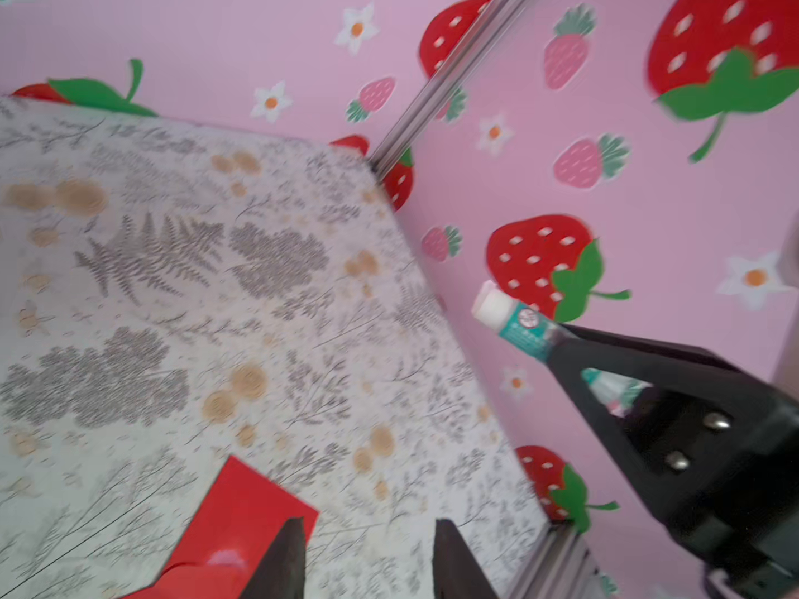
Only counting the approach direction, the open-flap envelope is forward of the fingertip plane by 162 mm.
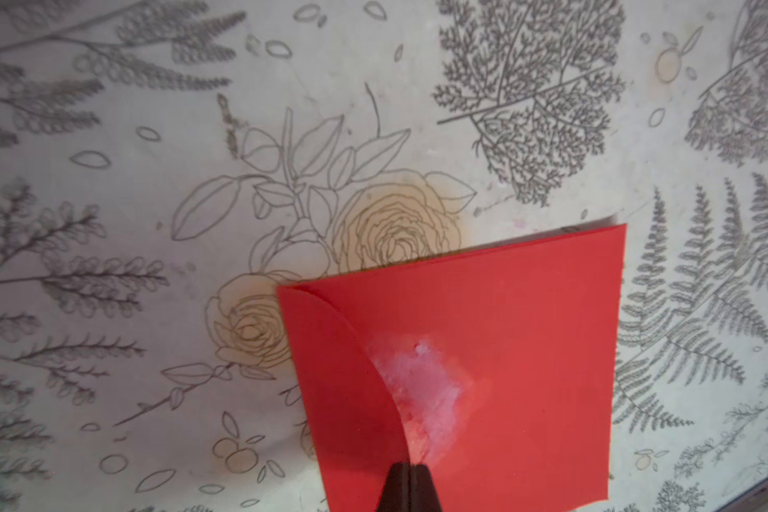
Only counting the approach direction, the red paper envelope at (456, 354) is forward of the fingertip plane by 24 mm.
